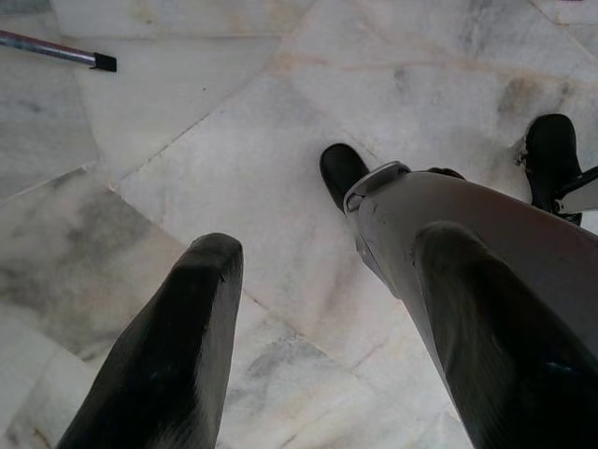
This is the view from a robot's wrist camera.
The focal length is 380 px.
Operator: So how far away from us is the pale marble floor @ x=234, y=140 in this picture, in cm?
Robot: Approximately 61.8 cm.
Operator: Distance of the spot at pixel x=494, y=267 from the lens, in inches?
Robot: Approximately 2.9 in.
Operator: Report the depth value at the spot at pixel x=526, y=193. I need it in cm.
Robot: Approximately 63.8 cm.
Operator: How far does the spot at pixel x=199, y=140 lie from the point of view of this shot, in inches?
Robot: Approximately 24.3 in.
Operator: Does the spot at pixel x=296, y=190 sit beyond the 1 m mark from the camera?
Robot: No.
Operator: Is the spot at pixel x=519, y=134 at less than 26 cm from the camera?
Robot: No.
